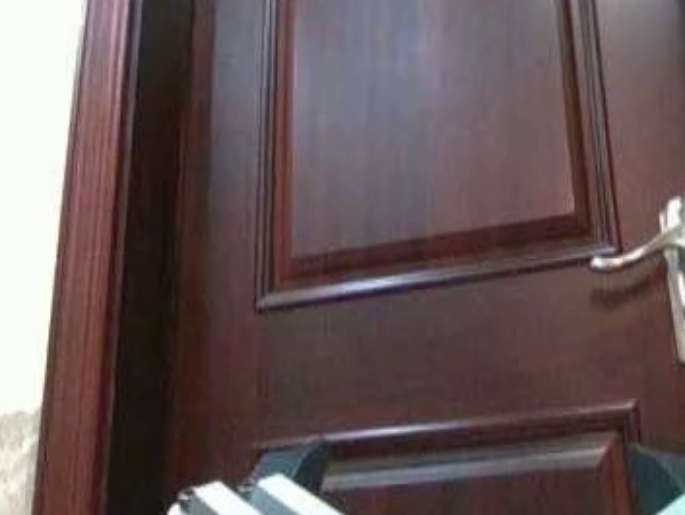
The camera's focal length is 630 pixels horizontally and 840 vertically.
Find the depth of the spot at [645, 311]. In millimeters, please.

Its depth is about 642 millimeters.

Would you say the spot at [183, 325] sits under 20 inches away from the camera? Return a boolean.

false

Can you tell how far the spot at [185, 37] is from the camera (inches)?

Somewhere near 36.2 inches.

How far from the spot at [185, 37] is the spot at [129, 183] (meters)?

About 0.208 meters.

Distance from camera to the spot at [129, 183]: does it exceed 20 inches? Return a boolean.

true

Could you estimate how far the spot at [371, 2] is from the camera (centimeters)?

That's 85.4 centimeters.

